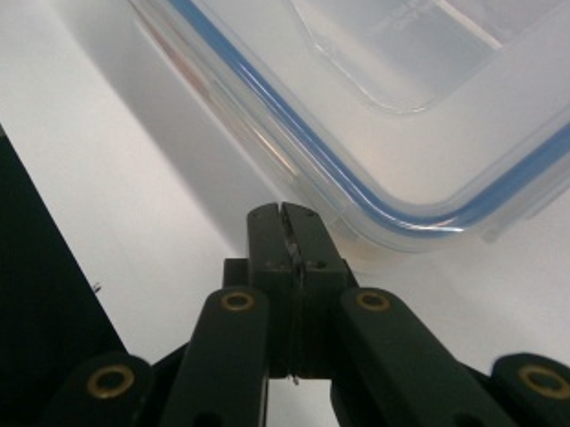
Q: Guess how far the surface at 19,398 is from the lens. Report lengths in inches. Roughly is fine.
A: Approximately 9in
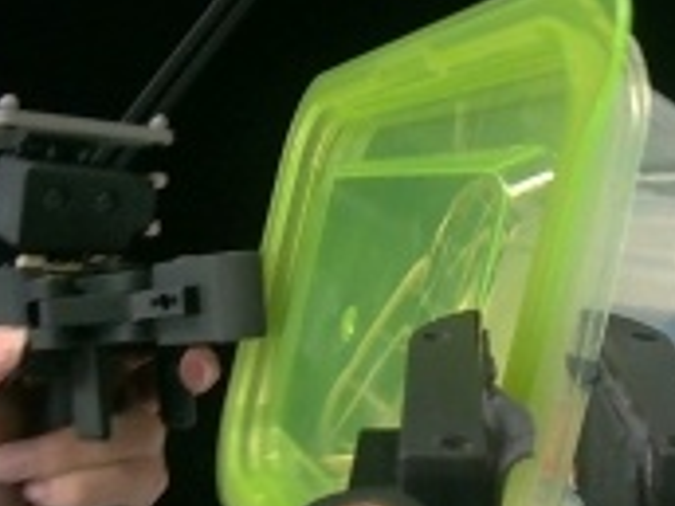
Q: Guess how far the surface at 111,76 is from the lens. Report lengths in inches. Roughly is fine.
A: Approximately 44in
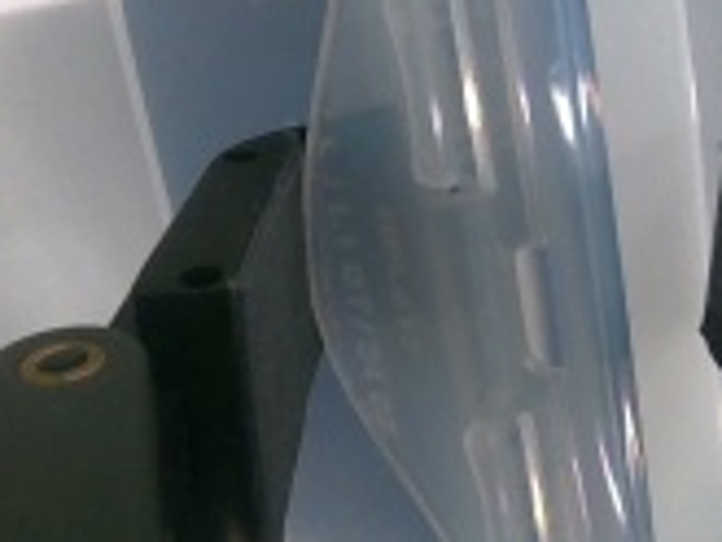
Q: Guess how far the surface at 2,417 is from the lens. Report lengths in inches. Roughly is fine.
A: Approximately 3in
